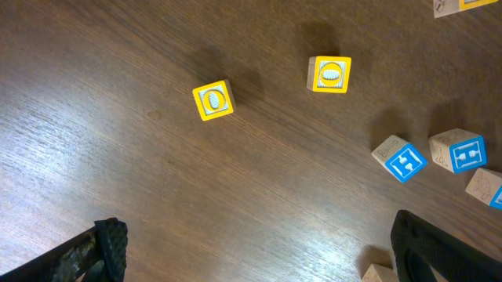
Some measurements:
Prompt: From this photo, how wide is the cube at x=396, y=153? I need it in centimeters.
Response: 4.1

